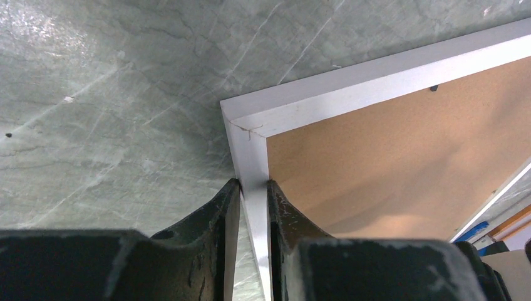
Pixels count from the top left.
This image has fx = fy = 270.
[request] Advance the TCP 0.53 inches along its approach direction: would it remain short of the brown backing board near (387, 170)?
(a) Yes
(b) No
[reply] a
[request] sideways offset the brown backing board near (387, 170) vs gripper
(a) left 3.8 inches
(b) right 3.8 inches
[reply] b
